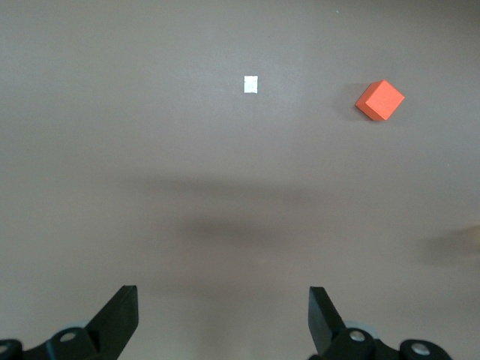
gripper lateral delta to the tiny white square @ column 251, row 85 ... 1.0 inches to the right
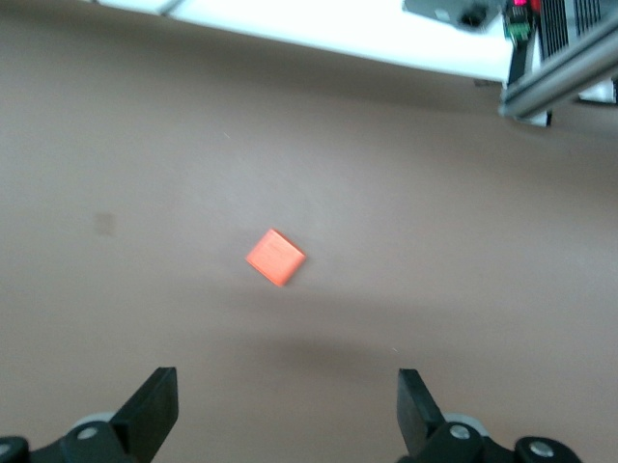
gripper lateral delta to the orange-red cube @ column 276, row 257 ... 1.3 inches to the left
